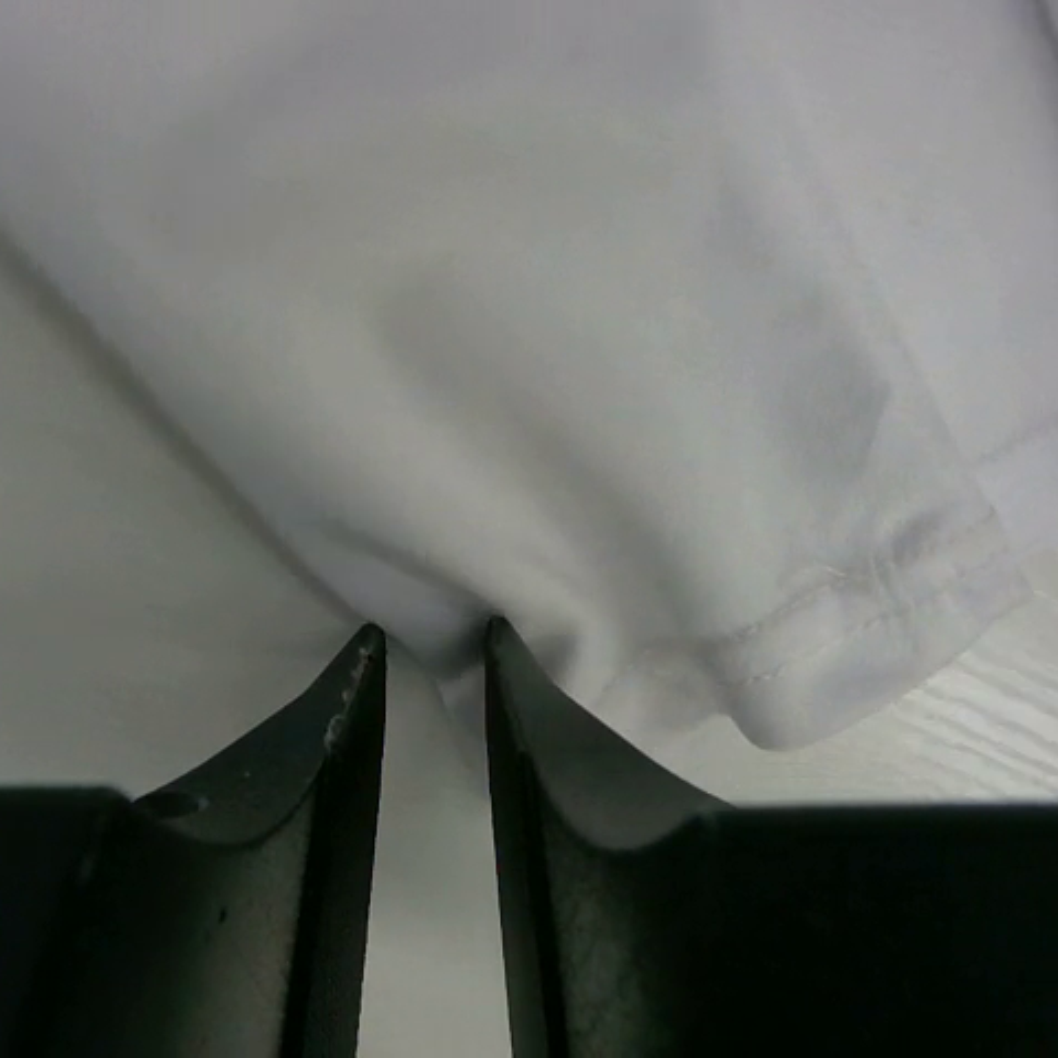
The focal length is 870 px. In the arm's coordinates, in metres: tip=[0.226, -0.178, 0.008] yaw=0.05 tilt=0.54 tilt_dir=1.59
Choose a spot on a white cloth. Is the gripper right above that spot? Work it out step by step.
White cloth: pixel (497, 287)
Going straight down, the gripper lands at: (427, 631)
Offset right in the picture ≈ 0.012 m
Offset up in the picture ≈ 0.058 m
Picture right, in the arm's axes = (cos(yaw), sin(yaw)) = (cos(0.05), sin(0.05)) = (0.999, 0.050)
Picture up, in the arm's axes = (-sin(yaw), cos(yaw)) = (-0.050, 0.999)
Move = offset right × picture right + offset up × picture up = 0.012 × (0.999, 0.050) + 0.058 × (-0.050, 0.999) = (0.009, 0.059) m
Target = tip + move = (0.226, -0.178) + (0.009, 0.059) = (0.235, -0.119) m
Length of the move = √(0.009² + 0.059²) = 0.060 m
Lined up (within 0.02 m)? 0.060 ≥ 0.02, so no
